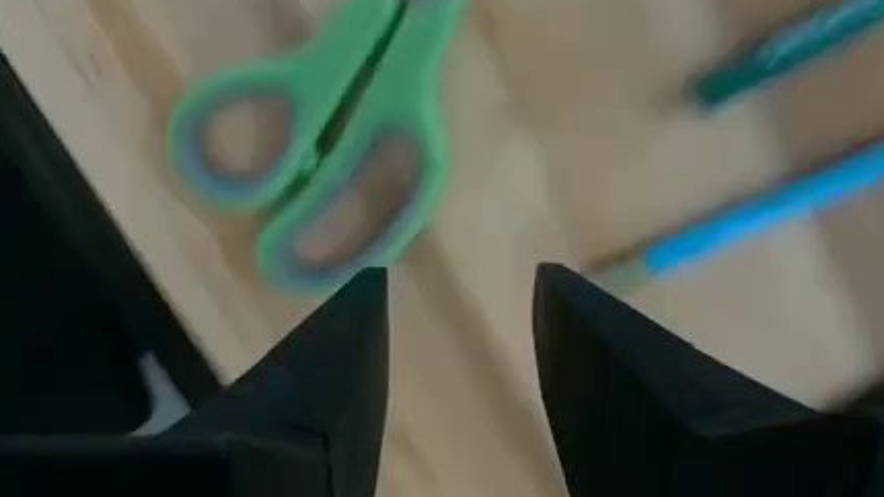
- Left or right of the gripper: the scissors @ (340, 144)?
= left
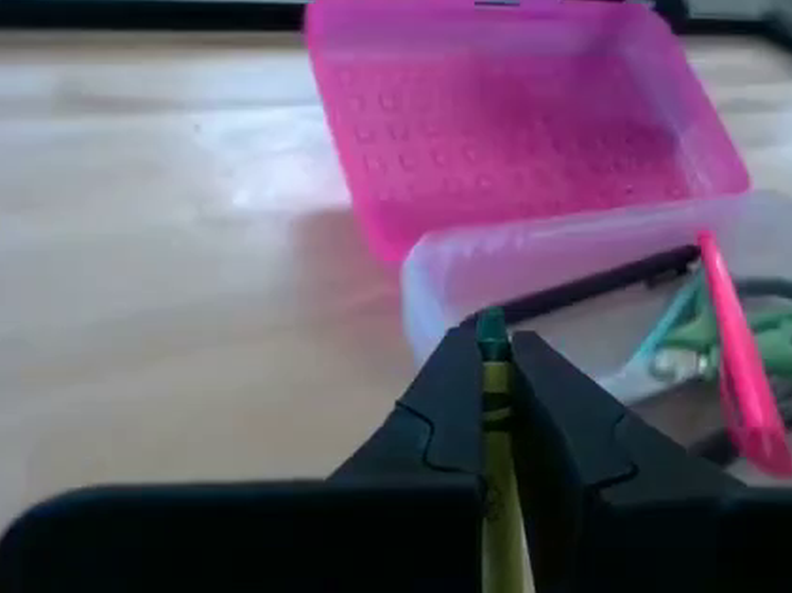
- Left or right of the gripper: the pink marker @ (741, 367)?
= right
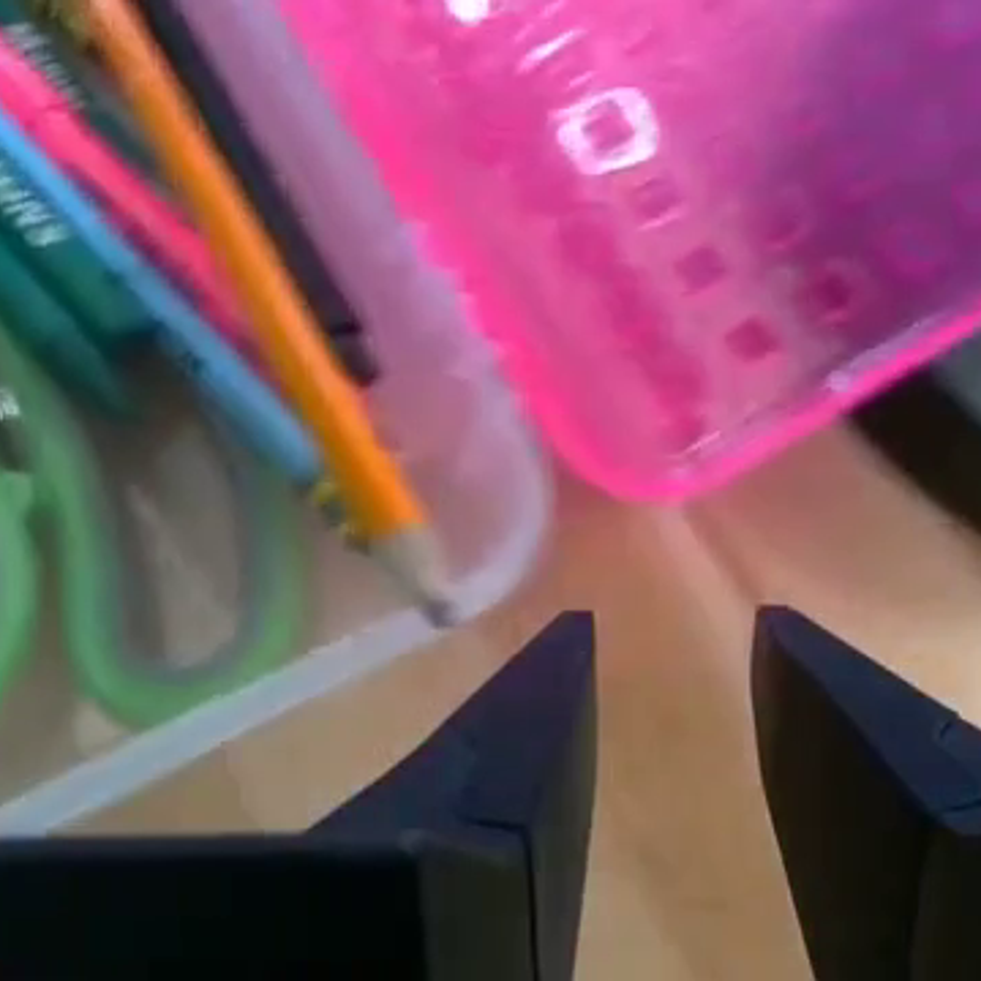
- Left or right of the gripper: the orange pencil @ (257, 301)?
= left
